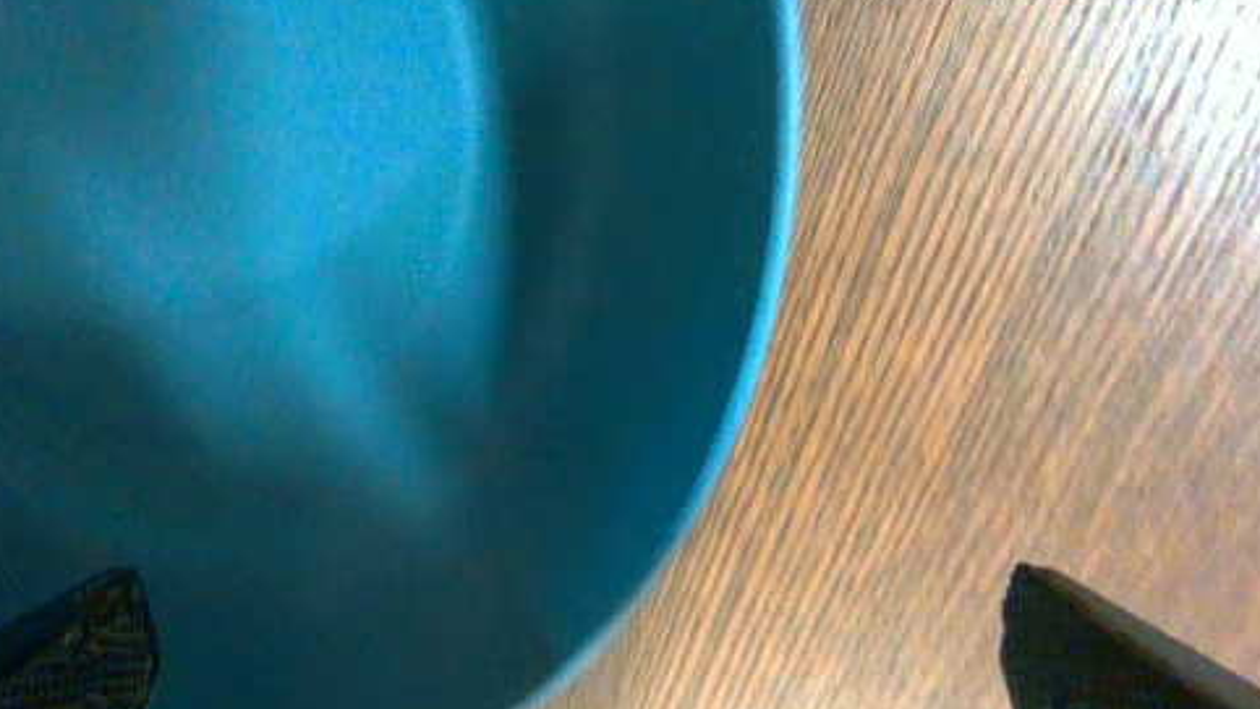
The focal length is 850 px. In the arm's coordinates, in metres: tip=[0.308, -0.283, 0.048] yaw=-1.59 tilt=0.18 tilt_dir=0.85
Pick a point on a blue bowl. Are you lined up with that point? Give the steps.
Blue bowl: at (267, 139)
Where the gripper would land: (602, 418)
Error right in the picture ≈ -0.055 m
Error up in the picture ≈ 0.046 m
Picture right, in the arm's axes = (cos(yaw), sin(yaw)) = (cos(-1.59), sin(-1.59)) = (-0.019, -1.000)
Picture up, in the arm's axes = (-sin(yaw), cos(yaw)) = (1.000, -0.019)
Move = error right * picture right + error up * picture up = -0.055 * (-0.019, -1.000) + 0.046 * (1.000, -0.019) = (0.047, 0.054) m
New position = tip + move = (0.308, -0.283) + (0.047, 0.054) = (0.355, -0.229) m
Length of the move = sqrt(0.047^2 + 0.054^2) = 0.072 m
Lined up (within 0.02 m)? 0.072 >= 0.02, so no
